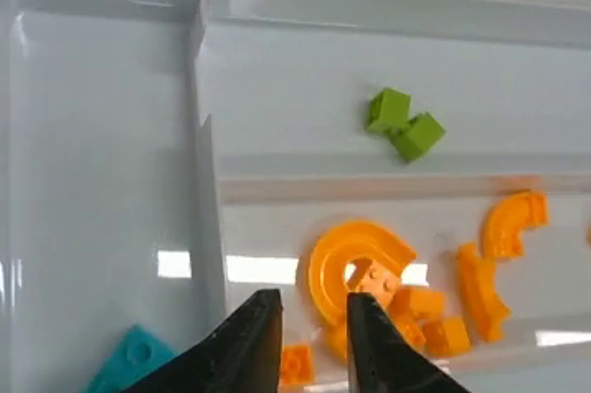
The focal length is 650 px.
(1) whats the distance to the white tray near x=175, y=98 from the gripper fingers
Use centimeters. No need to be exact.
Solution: 15
